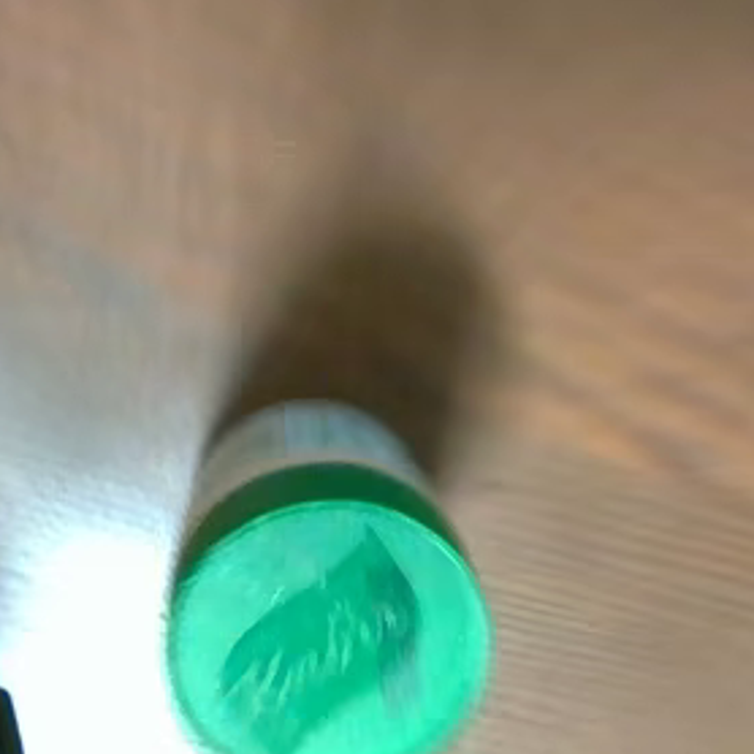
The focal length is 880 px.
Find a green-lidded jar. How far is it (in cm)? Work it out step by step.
Pixel: (326, 614)
Edges: (174, 596), (481, 596)
Size in pixels = 481 - 174 = 307 px
Real size ≈ 5.7 cm
Depth = focal length × real size / size in pixels = 880 × 5.7 / 307 = 16.3 cm
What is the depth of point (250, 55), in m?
0.210
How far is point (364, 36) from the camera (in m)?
0.214
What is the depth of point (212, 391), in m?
0.231
